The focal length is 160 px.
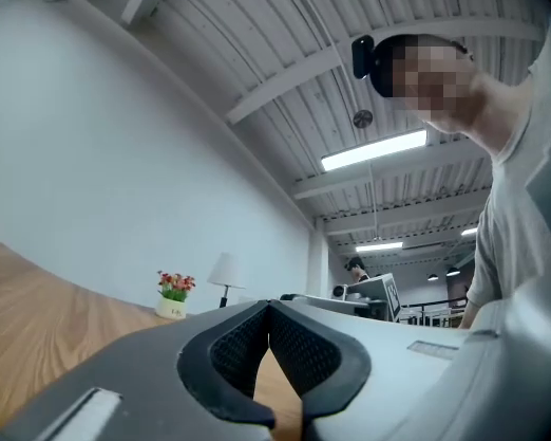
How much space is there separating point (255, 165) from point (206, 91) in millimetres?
1106

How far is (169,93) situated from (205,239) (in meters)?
1.505

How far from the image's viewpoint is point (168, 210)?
1.091 metres

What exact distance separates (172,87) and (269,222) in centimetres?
199.8

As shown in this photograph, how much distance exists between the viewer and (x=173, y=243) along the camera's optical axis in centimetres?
110.0

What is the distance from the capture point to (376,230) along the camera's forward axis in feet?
10.169

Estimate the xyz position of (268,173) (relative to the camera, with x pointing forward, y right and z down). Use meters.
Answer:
(2.206, -0.092, -0.662)

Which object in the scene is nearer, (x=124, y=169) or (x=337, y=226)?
(x=124, y=169)

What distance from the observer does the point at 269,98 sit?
138.8 centimetres

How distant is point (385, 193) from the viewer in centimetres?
263.8

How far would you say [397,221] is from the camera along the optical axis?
2.815m

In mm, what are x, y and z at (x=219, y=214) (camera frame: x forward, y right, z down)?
(1510, -557, -61)

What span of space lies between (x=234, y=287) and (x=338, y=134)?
7.040 feet

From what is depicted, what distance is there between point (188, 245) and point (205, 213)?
343 millimetres

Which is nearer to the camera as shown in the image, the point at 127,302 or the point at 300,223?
the point at 127,302

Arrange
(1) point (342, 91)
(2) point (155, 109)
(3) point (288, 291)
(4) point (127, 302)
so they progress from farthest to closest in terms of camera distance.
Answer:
(3) point (288, 291), (1) point (342, 91), (2) point (155, 109), (4) point (127, 302)

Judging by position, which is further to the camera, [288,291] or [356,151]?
[288,291]

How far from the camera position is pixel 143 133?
3.041 feet

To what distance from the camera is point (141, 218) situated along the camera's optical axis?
91.4cm

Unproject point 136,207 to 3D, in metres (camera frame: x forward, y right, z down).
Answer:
(0.888, -0.977, -0.083)

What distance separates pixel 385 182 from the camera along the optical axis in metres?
2.427

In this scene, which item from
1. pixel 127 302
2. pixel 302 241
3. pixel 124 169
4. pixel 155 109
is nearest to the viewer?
pixel 127 302

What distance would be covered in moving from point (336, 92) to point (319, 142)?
2.299ft
